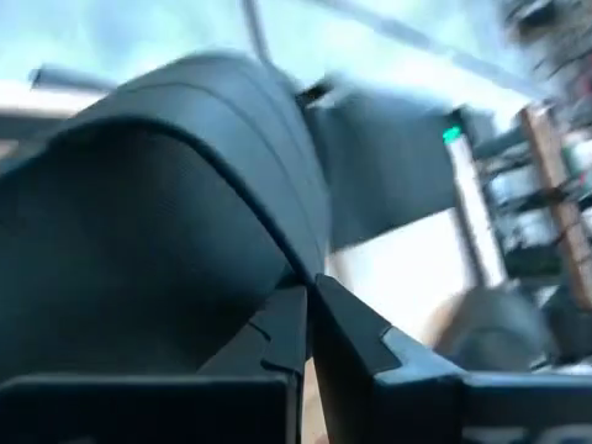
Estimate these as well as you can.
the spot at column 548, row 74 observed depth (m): 5.30
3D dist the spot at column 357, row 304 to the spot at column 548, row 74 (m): 6.43
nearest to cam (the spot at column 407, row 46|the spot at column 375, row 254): spot at column 375, row 254
